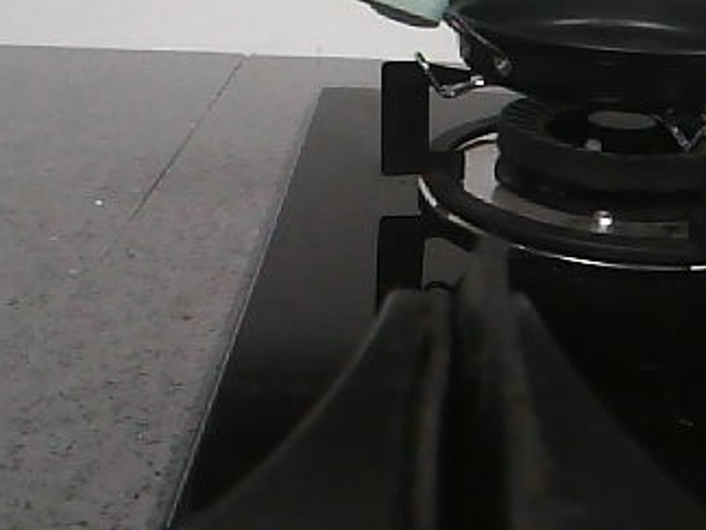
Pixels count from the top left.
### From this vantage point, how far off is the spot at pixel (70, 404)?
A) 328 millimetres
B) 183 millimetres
A

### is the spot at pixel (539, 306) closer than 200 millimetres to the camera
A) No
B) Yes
A

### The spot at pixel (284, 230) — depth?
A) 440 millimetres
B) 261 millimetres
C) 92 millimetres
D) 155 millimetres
A

